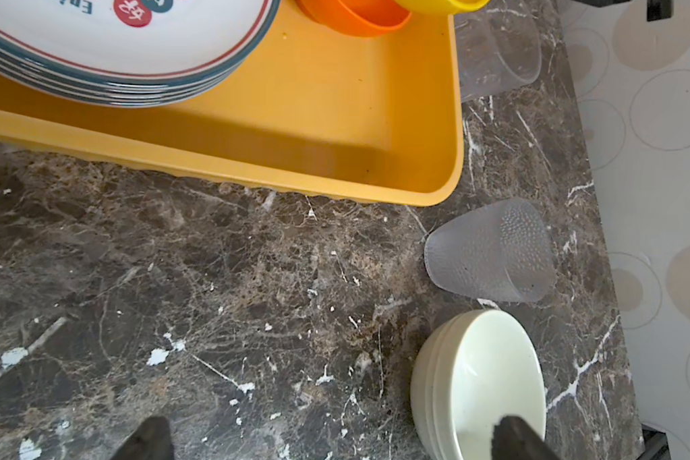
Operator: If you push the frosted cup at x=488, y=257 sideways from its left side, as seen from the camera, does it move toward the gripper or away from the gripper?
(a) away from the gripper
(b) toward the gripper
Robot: (a)
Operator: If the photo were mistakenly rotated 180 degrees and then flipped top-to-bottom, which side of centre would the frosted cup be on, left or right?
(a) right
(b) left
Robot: (b)
